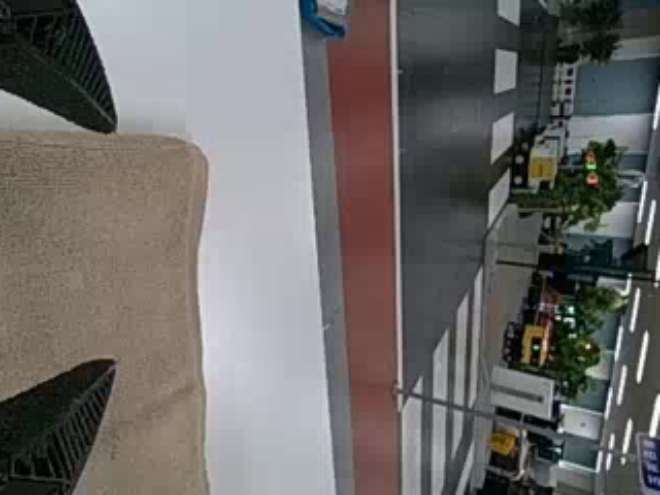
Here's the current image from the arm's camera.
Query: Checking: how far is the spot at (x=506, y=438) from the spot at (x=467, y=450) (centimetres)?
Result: about 180.4 centimetres
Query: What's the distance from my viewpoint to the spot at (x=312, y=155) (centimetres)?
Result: about 212.8 centimetres
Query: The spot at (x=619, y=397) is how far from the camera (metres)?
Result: about 12.723 metres
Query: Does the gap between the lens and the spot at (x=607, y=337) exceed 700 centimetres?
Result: yes
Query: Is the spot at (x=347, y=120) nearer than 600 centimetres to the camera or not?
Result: yes
